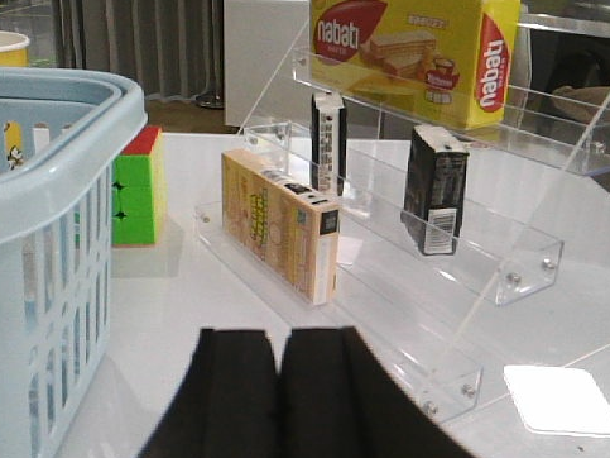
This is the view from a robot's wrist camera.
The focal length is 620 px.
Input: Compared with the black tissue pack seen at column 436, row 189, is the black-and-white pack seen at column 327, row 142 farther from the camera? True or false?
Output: true
